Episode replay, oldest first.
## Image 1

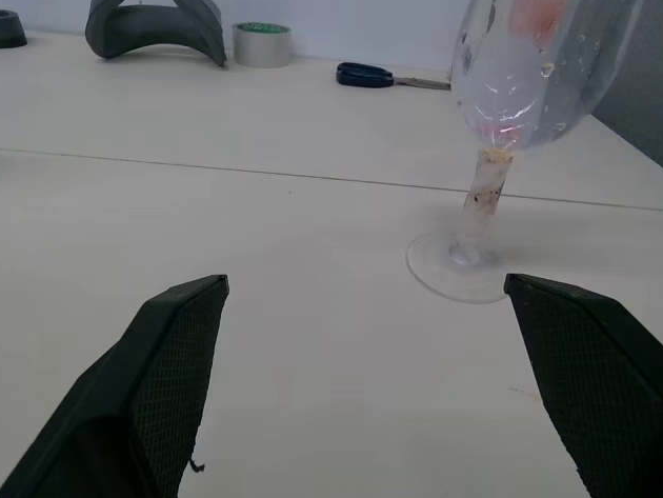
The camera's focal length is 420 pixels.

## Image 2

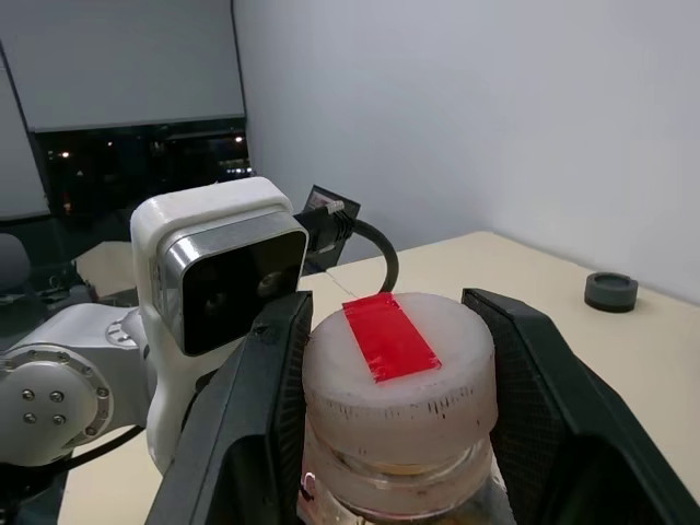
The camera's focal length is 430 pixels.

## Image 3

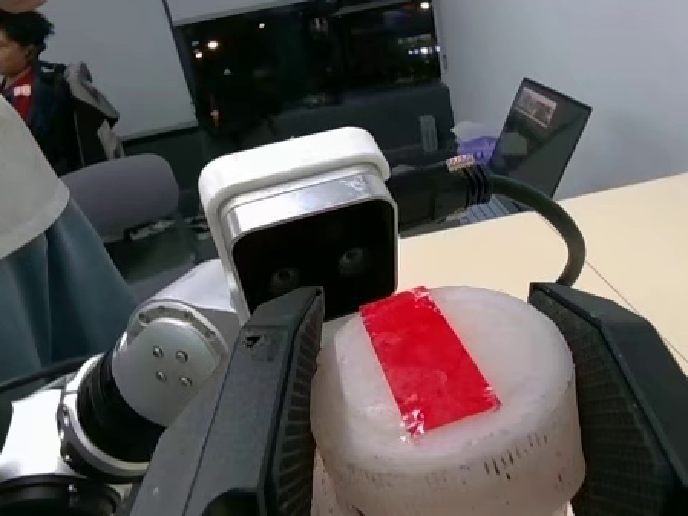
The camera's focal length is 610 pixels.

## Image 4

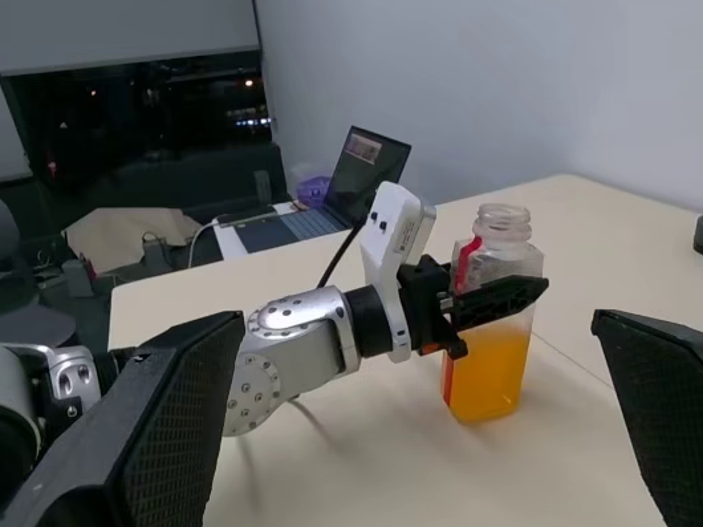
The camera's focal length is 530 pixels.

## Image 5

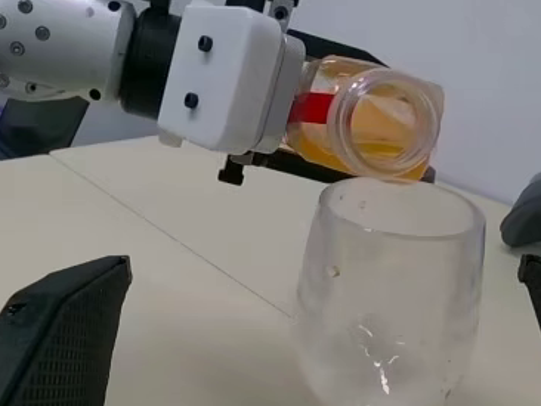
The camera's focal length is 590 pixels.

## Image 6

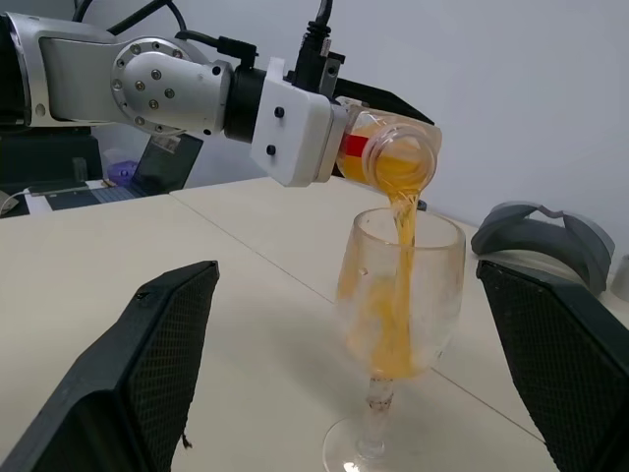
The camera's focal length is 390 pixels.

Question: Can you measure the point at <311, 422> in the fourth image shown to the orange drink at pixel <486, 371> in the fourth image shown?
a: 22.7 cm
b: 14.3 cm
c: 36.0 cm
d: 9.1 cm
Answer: b

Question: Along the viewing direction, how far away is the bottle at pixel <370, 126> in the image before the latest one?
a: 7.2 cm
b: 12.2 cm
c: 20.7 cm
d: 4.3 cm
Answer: c

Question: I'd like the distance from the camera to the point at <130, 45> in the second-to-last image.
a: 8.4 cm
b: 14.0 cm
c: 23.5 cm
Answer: c

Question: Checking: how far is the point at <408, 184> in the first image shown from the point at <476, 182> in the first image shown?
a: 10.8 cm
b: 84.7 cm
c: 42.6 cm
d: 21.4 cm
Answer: a

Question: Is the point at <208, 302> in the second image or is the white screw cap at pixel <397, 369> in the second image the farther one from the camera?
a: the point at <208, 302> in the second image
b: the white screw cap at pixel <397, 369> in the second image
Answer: a

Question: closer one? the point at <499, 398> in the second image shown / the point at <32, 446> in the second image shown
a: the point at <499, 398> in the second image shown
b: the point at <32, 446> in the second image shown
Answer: a

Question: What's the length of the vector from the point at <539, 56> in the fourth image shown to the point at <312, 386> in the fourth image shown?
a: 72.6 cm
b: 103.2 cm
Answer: a

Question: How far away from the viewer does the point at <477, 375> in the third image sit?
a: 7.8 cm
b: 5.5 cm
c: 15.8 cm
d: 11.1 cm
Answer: a

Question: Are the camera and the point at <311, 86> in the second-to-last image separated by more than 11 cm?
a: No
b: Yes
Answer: b

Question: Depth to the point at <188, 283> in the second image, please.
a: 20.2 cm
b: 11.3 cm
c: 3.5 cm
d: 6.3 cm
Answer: b

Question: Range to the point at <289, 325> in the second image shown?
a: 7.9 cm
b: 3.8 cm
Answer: a

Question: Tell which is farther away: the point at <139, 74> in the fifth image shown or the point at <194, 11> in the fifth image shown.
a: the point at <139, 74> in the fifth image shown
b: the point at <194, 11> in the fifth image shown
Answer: a

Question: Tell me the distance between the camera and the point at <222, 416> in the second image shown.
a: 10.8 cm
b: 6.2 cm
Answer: b

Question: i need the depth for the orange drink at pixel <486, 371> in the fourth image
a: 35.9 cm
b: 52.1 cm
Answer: a

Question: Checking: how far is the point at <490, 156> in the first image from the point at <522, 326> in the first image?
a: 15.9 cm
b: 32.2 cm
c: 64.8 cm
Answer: a

